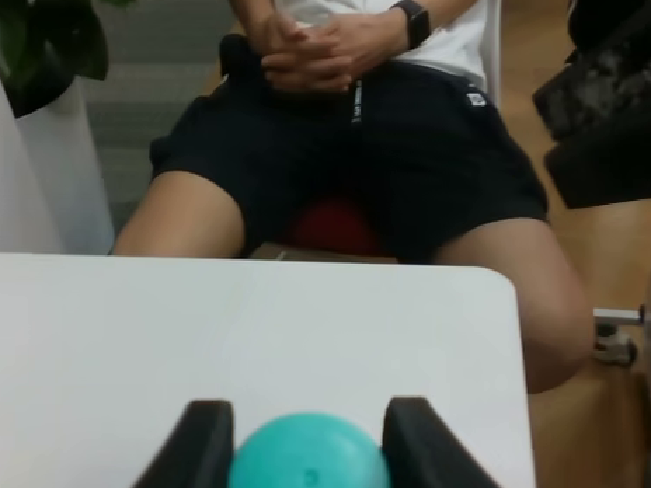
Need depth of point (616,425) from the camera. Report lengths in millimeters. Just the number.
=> 1507
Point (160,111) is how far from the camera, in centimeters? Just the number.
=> 229.4
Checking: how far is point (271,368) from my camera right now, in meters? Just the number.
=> 0.562
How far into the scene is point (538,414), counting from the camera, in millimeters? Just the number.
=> 1536
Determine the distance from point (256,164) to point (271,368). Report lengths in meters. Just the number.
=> 0.540
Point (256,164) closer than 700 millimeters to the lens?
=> No.
